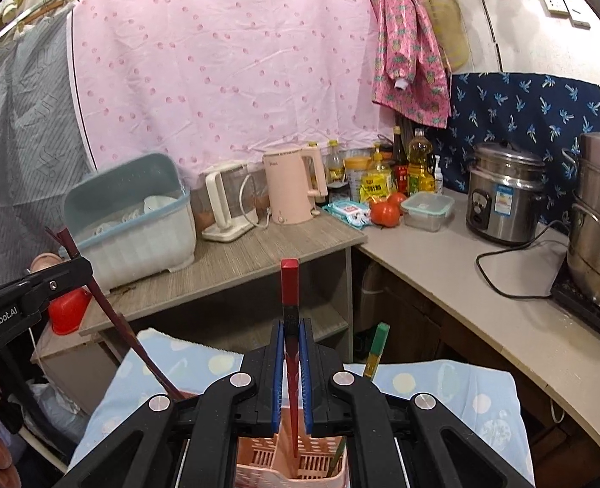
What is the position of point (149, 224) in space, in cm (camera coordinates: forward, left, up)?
(56.2, 36.3, 5.4)

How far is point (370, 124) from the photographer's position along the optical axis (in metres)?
1.03

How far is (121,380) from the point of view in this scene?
0.38m

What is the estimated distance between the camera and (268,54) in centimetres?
75.7

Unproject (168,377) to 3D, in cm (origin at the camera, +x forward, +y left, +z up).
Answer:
(39.1, 23.9, -23.8)

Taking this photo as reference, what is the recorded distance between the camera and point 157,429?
4.5cm

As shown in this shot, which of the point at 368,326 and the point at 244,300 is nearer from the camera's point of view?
the point at 368,326

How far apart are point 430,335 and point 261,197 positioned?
28.73 inches

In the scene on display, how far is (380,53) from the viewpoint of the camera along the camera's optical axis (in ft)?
2.59

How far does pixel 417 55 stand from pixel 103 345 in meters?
1.45

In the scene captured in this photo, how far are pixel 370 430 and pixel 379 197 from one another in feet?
2.94

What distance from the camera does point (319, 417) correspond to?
0.06m

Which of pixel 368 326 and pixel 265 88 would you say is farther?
pixel 368 326

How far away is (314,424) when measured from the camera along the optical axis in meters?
0.06

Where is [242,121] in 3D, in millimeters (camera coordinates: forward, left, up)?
(824, 193, 424)

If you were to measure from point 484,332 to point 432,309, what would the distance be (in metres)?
0.30

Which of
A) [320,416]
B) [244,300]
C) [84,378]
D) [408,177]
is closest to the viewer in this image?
[320,416]

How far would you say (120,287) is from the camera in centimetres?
61.9

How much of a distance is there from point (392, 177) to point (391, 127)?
292 mm

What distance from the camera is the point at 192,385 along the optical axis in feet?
1.23

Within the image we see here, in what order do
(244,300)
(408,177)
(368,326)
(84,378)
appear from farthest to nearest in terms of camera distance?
(244,300)
(368,326)
(408,177)
(84,378)

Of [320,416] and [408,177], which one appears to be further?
[408,177]

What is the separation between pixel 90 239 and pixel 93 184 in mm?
211
